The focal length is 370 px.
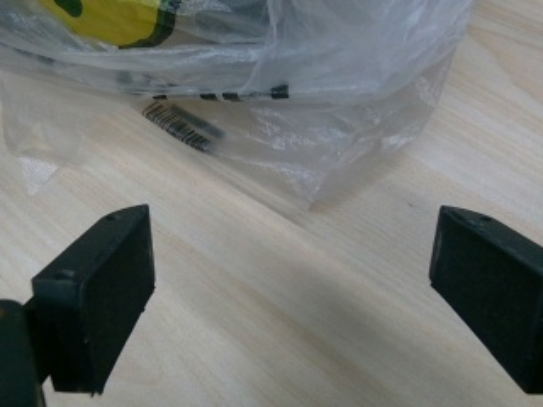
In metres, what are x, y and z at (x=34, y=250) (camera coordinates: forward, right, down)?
(0.157, -0.103, 0.020)

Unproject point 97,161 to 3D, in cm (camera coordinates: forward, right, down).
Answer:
(16.5, -7.9, -1.9)

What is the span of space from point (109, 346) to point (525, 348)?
7.9 centimetres

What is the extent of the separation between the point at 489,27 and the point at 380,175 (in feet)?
0.284

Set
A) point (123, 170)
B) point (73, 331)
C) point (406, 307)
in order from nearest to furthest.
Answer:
point (73, 331) → point (406, 307) → point (123, 170)

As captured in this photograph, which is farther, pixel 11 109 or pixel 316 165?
pixel 11 109

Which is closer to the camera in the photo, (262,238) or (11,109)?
(262,238)

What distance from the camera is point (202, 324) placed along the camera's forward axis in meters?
0.143

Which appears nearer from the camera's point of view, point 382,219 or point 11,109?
point 382,219

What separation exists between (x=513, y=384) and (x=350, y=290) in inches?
2.47

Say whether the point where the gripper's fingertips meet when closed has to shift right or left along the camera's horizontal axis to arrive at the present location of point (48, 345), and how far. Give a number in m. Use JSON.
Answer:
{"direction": "left", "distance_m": 0.045}

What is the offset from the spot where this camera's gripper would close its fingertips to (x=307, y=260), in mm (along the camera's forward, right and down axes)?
(34, 9, 16)

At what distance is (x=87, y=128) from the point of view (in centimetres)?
17.0

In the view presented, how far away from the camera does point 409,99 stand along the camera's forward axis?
0.518 ft

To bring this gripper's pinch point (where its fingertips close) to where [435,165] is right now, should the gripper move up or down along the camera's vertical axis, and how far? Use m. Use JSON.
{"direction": "up", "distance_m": 0.022}

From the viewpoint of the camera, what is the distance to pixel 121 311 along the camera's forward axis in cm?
7.6

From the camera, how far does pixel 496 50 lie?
164 mm

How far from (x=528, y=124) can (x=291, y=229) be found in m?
0.107

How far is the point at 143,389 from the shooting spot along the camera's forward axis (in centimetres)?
13.9

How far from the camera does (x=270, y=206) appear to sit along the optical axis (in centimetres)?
15.4

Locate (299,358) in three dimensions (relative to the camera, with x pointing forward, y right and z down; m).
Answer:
(0.138, 0.010, 0.058)

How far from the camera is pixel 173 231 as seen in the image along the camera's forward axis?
0.154m

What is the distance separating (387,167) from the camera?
15.4 centimetres

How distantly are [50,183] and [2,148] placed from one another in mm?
33

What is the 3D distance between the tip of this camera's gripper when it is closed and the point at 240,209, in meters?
0.046

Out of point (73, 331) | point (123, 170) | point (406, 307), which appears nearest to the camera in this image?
point (73, 331)

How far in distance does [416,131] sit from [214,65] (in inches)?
3.45
